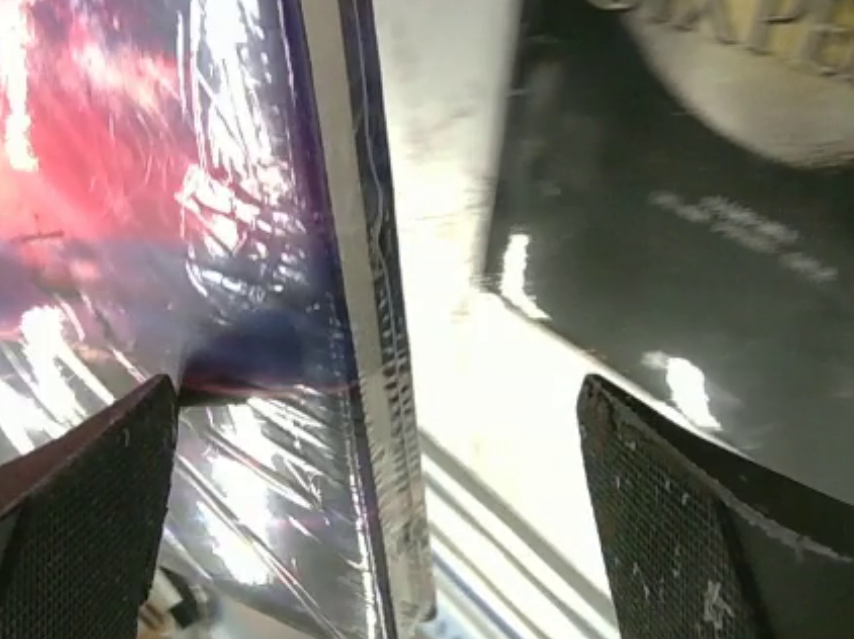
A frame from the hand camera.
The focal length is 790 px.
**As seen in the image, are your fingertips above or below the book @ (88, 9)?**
In the image, the fingertips are below the book @ (88, 9).

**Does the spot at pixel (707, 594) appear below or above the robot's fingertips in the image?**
The spot at pixel (707, 594) appears below the robot's fingertips in the image.

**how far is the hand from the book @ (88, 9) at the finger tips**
The gap is 8.1 centimetres.

